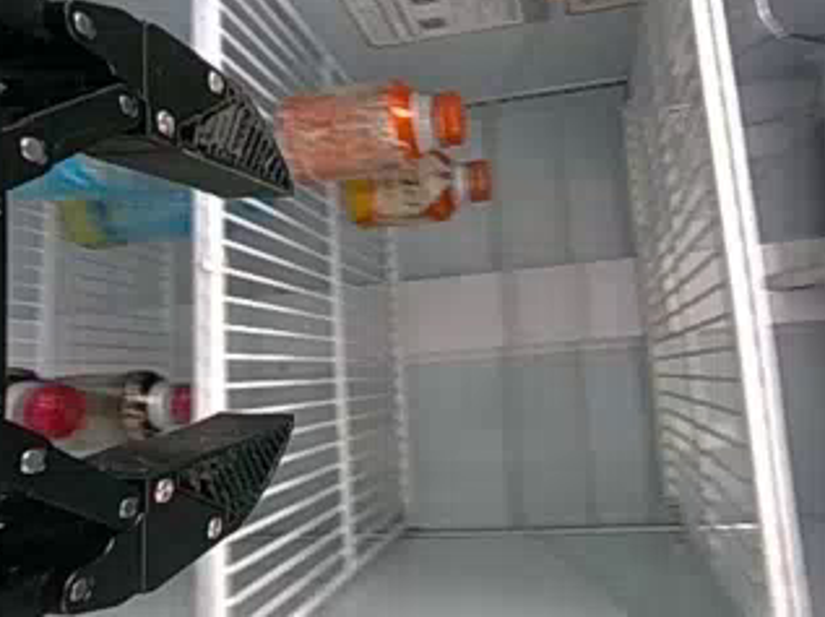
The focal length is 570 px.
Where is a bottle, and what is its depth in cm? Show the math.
Location: (357, 128)
Opposite edges: (366, 87), (378, 169)
Span in the image = √((378 - 366)² + (169 - 87)²) = 83 px
Real span ≈ 5.5 cm
Distance from the camera = focal length · real span / span in the image = 570 · 5.5 / 83 = 37.8 cm
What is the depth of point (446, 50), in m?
0.54
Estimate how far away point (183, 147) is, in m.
0.13
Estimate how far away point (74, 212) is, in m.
0.53
